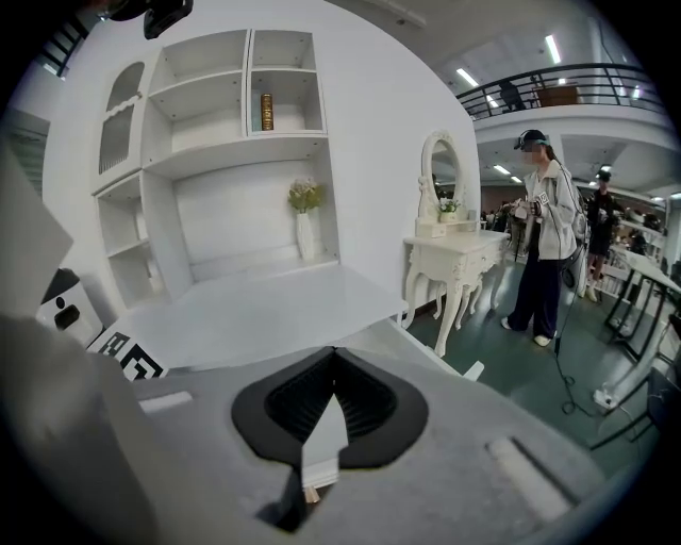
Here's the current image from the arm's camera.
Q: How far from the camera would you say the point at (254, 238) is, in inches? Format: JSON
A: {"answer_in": 28.1}
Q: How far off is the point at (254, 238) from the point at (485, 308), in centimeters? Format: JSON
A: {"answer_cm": 227.4}
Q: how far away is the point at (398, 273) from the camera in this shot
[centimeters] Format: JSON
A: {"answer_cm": 115.5}
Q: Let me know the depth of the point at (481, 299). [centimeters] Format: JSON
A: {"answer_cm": 158.2}
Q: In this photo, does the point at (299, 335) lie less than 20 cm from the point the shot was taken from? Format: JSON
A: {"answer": false}
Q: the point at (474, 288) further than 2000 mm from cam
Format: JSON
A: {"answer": false}
